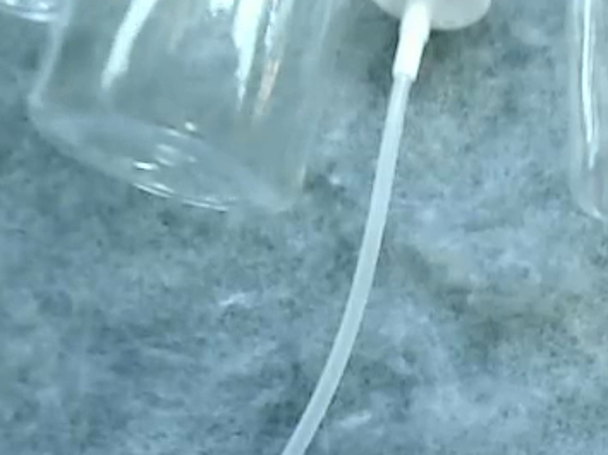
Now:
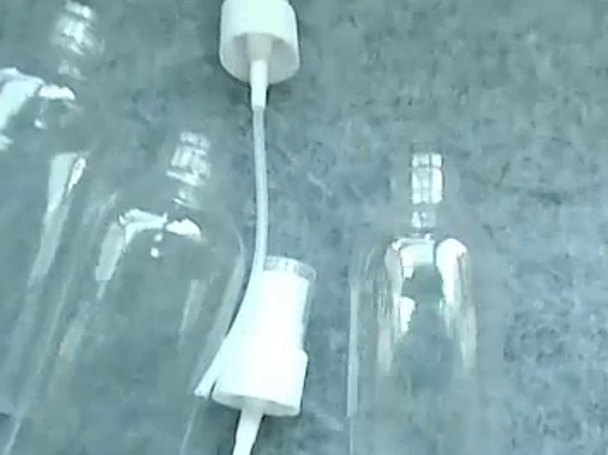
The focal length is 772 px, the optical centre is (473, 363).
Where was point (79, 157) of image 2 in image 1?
out of view
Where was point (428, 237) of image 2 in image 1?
out of view
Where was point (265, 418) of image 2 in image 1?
[435, 31]
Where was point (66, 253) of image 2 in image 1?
out of view
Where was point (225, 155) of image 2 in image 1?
out of view
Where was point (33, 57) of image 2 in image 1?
out of view
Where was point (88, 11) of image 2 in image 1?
out of view
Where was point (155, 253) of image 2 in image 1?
out of view
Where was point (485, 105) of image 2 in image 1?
out of view
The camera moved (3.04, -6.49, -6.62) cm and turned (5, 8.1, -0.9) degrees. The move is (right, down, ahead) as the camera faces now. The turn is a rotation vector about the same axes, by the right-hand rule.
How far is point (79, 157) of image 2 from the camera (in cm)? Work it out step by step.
Same point in image 1: out of view, so can't triangulate
Depth ≈ 22.7 cm
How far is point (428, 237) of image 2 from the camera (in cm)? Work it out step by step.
Same point in image 1: out of view, so can't triangulate
Depth ≈ 23.3 cm
